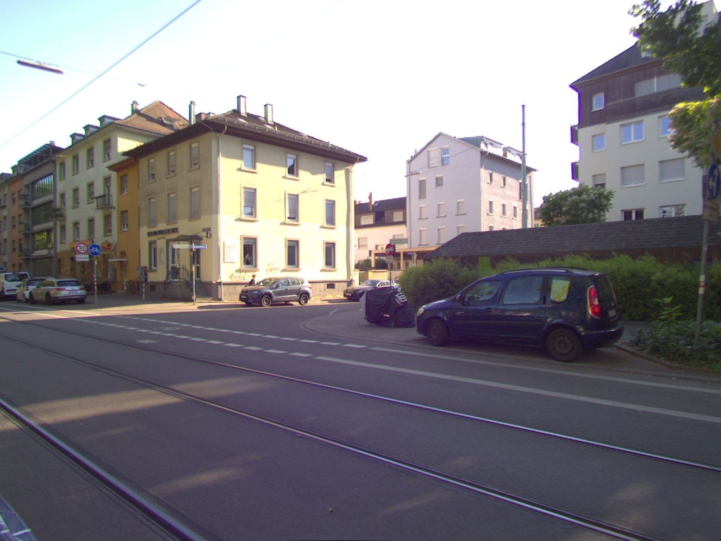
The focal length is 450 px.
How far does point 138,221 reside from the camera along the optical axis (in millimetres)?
33192

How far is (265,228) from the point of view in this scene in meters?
28.1

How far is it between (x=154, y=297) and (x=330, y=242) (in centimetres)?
1248

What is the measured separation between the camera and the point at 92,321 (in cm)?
1553

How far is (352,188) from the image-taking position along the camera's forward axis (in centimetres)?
3381

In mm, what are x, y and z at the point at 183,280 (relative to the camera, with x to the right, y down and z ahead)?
(-11006, 583, 27491)

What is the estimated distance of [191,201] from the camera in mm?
27079

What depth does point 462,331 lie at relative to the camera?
9.44 m

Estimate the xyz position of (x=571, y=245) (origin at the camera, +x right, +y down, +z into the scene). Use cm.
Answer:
(661, -77, 1445)

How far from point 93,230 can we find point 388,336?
36.8 m

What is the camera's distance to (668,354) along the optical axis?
26.1 feet

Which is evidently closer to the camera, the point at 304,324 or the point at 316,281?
the point at 304,324

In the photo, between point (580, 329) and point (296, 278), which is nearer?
point (580, 329)

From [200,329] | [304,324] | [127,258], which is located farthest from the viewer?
[127,258]

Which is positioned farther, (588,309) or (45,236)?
(45,236)

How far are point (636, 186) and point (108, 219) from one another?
39.9m

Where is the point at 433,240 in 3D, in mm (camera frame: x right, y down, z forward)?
(8041, -3201, 50490)

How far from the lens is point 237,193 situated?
26720mm

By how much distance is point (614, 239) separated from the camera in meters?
13.8

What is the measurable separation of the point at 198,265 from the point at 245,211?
4307 millimetres

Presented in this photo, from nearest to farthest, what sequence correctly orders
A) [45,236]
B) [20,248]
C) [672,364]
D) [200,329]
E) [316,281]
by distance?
[672,364] → [200,329] → [316,281] → [45,236] → [20,248]

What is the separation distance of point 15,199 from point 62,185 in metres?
16.4

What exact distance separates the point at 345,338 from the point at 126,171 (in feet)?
99.8
